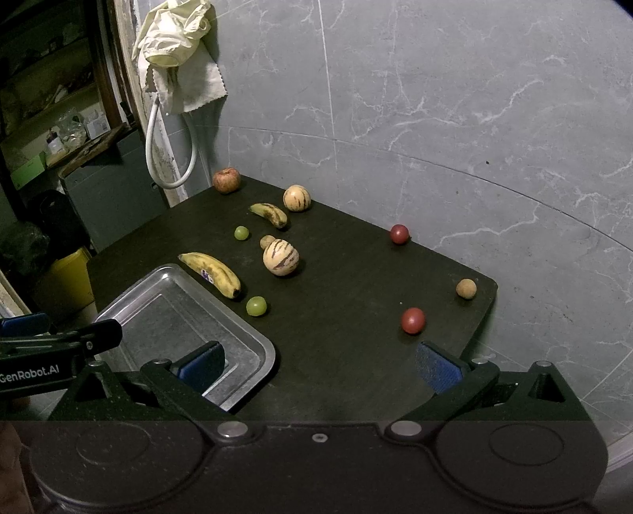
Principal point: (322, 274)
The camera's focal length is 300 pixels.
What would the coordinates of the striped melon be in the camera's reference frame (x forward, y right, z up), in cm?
[41.7, -5.5, 2.3]
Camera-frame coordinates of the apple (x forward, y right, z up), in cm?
[65.6, -21.9, 22.1]
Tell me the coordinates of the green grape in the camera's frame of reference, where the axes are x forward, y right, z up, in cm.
[38.6, -8.3, -4.4]
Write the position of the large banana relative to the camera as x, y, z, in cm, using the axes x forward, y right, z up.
[43.0, -16.2, -0.1]
